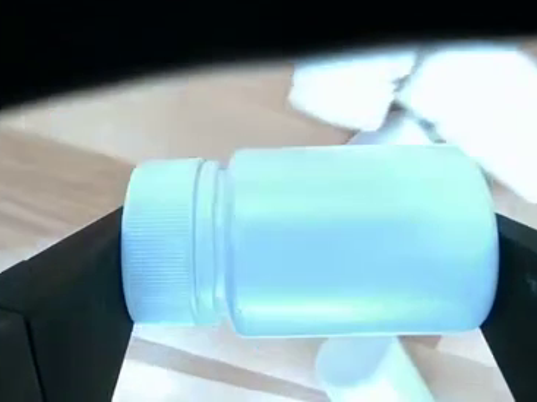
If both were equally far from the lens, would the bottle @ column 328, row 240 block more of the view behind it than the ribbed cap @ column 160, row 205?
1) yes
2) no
1
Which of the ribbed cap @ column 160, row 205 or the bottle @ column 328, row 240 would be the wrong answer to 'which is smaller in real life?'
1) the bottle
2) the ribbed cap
1
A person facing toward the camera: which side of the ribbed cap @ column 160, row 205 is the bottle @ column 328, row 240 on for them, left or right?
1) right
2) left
2
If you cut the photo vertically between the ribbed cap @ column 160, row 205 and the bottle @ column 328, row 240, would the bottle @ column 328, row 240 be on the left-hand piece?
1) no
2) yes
1
